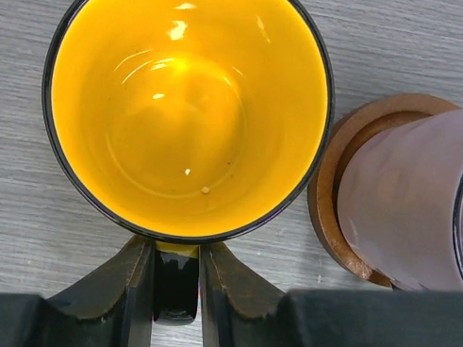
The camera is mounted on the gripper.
- if the hand moves 1 in straight ahead, does it still fall short of the brown coaster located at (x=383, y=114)
Write 1 for yes and 0 for no.
- 1
- How far laterally do the gripper fingers have to travel to be aligned with the brown coaster? No need to be exact.
- Right 4 in.
